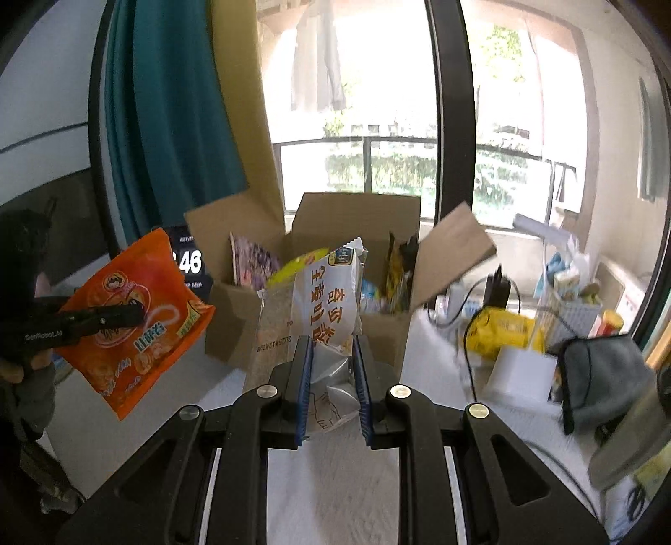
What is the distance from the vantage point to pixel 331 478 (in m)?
0.21

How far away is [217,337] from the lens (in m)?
0.33

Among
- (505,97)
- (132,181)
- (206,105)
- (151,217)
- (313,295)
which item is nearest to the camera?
(313,295)

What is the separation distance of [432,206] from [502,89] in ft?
3.84

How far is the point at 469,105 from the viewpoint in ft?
1.15

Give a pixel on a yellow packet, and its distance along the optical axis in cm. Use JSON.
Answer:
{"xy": [503, 331], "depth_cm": 30.9}

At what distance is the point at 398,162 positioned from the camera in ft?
5.72

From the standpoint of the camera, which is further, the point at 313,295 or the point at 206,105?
the point at 206,105

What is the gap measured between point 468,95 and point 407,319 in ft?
1.38

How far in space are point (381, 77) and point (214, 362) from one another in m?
1.99

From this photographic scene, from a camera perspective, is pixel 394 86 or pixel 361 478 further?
pixel 394 86

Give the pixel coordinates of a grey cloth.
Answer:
(604, 377)

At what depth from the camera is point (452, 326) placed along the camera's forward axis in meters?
0.42

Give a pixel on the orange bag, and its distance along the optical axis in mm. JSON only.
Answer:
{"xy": [155, 356], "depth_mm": 193}

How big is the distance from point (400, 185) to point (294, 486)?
75.70 inches

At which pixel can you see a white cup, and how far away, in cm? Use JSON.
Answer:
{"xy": [520, 373], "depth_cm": 22.8}

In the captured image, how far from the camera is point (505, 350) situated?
0.26 m

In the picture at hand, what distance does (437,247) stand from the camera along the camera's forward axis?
34.6 cm

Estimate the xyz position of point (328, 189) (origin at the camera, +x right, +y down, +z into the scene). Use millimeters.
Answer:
(-33, -682, 2002)

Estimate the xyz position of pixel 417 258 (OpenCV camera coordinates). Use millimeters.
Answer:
(133, -25, 392)

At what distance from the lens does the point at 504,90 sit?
4.083ft
